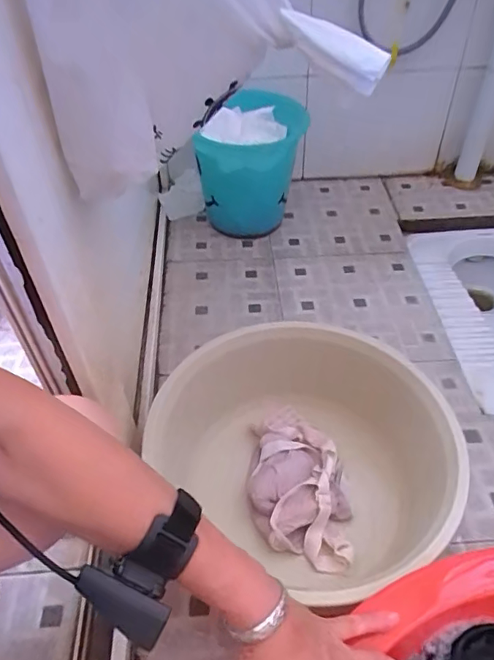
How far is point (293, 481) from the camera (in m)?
0.620
